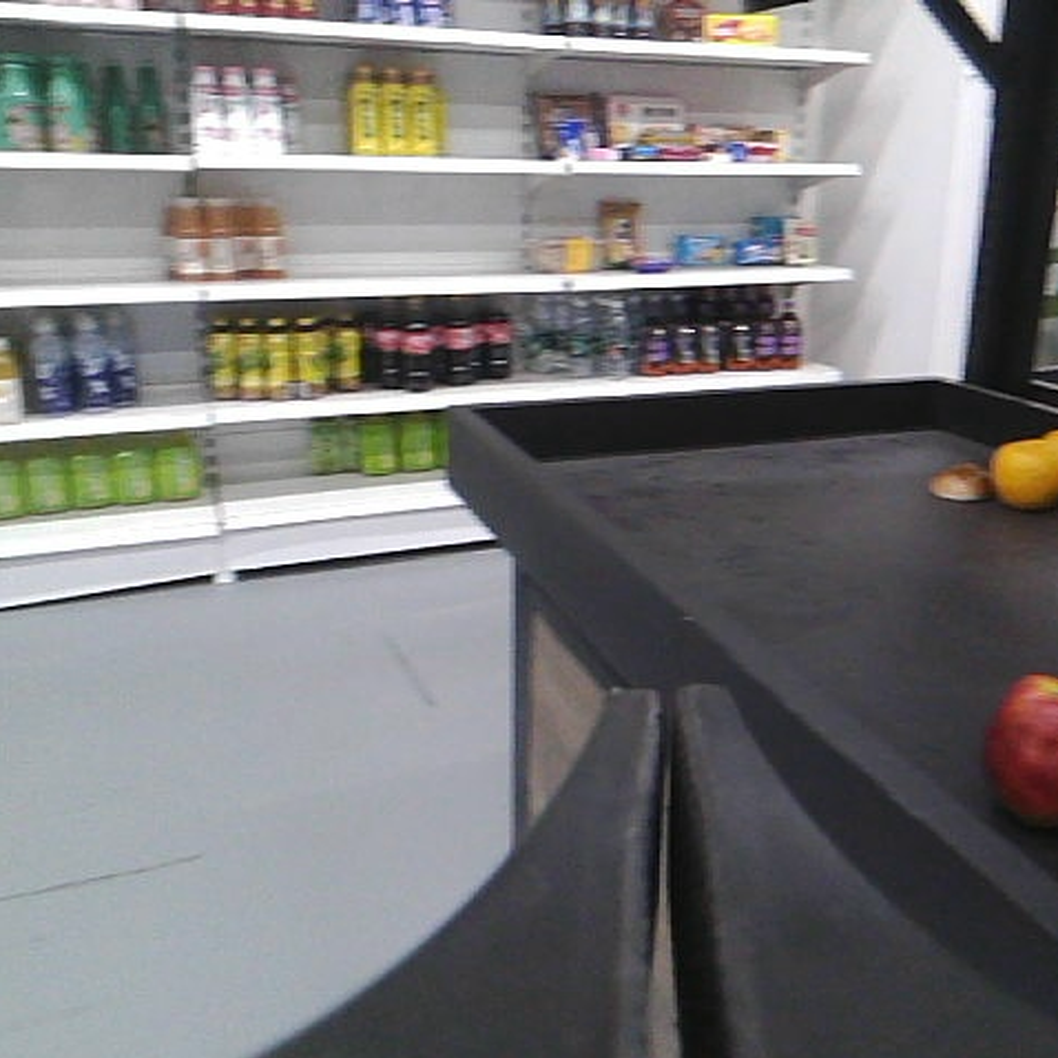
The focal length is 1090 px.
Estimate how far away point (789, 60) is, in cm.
308.9
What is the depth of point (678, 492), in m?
1.21
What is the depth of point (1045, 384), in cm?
150.0
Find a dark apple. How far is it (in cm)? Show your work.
Pixel: (1056, 751)
Opposite edges: (1055, 678), (1055, 826)
Size in the image = 826 - 678 = 148 px
Real size ≈ 7.8 cm
Depth = focal length · real size / size in the image = 1090 · 7.8 / 148 = 57.4 cm
